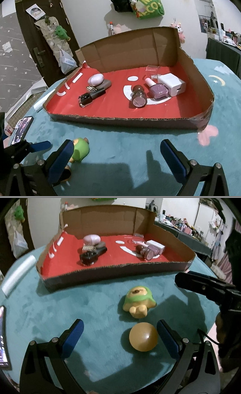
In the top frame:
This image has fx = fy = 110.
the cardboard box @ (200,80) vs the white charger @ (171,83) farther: white charger
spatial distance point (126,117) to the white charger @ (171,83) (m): 0.118
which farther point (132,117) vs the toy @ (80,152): point (132,117)
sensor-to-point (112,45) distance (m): 0.337
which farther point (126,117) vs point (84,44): point (84,44)
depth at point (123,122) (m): 0.157
